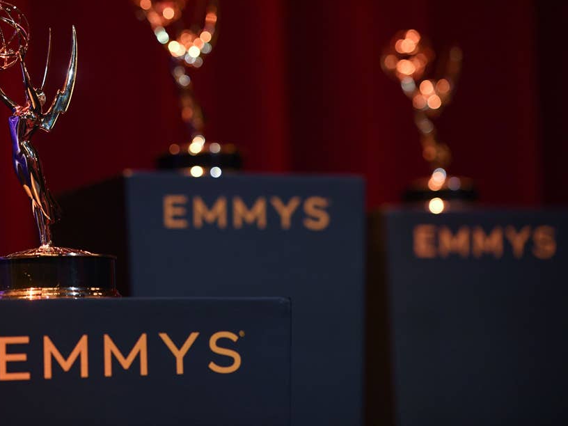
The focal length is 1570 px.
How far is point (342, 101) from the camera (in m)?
3.740
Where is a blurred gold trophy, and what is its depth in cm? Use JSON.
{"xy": [183, 58], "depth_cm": 305.2}
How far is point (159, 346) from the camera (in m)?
1.825
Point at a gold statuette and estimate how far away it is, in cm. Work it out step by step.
Pixel: (426, 111)
Edges: (412, 29), (445, 207)
Size in the image = sqrt((445 - 412)**2 + (207 - 29)**2) = 181 px
Physical size ~ 41.3 cm
Distance from the camera = focal length * physical size / size in the image = 1570 * 41.3 / 181 = 358.2 cm
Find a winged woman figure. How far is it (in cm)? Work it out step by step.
Pixel: (25, 133)
Edges: (42, 246), (50, 33)
Size in the image = sqrt((50 - 42)**2 + (246 - 33)**2) = 213 px
Physical size ~ 27.2 cm
Distance from the camera = focal length * physical size / size in the image = 1570 * 27.2 / 213 = 200.5 cm
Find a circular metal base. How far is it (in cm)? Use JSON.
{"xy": [51, 275], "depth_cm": 190.3}
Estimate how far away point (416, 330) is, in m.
3.044
